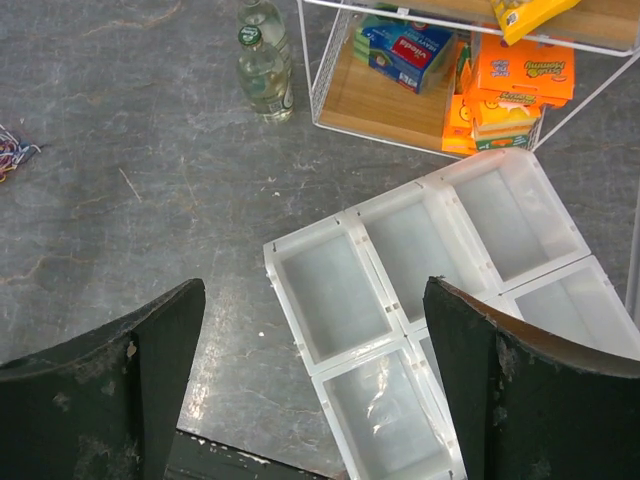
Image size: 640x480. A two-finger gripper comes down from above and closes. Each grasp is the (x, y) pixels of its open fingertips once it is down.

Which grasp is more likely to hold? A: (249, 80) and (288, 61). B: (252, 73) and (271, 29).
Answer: B

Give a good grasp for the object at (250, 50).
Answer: [[235, 54], [274, 35]]

